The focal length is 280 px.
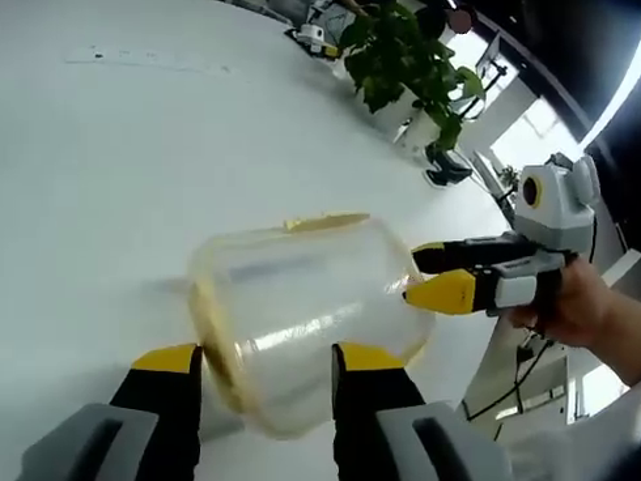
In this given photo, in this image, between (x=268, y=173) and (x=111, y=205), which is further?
(x=268, y=173)

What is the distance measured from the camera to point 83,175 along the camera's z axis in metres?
0.155

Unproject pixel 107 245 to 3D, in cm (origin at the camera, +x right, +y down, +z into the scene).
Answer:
(-14.5, 0.6, 15.1)

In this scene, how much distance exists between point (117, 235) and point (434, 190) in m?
0.631

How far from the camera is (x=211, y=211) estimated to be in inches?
8.72

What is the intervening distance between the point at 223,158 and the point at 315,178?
122 millimetres

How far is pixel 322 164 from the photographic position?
0.366 m

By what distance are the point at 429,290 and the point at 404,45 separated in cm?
52.0

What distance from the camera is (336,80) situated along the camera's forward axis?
0.661m

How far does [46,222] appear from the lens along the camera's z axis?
12.2cm

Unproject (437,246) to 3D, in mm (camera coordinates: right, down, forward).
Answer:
(108, 7, 240)

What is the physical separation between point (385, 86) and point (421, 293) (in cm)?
51.0

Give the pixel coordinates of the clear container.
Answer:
[306,313]

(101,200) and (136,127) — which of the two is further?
(136,127)

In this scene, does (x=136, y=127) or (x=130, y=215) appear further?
(x=136, y=127)

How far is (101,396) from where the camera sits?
10.4 centimetres

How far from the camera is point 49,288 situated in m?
0.109

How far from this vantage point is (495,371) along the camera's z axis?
2027mm
